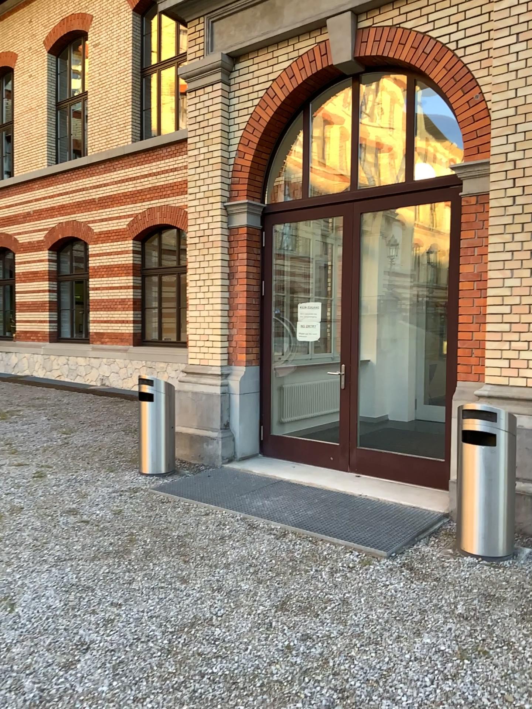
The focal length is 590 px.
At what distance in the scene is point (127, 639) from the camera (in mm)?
2955

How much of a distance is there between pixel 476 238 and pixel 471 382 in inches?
46.5

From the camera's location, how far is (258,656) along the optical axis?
2.83 meters

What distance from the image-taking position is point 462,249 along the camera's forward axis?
4910mm

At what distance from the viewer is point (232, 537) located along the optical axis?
4.25m

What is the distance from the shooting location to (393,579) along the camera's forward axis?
361cm

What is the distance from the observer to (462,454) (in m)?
4.00

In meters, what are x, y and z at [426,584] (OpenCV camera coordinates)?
(0.97, 1.43, 3.54)

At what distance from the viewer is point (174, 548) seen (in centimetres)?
405

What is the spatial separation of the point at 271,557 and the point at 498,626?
1.46 meters

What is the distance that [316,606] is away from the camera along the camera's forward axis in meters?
3.29

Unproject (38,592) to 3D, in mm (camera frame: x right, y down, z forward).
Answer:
(-1314, 1430, 3414)

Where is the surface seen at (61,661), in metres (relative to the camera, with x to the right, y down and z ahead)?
(-0.96, 1.48, 2.76)

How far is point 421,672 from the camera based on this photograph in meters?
2.69
